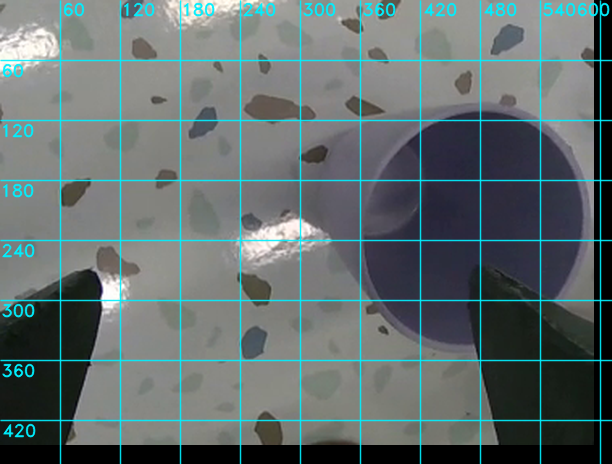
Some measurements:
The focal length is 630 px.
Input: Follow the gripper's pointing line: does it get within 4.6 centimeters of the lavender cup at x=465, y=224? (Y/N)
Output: N
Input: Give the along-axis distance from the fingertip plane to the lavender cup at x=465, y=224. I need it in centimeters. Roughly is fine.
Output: 7
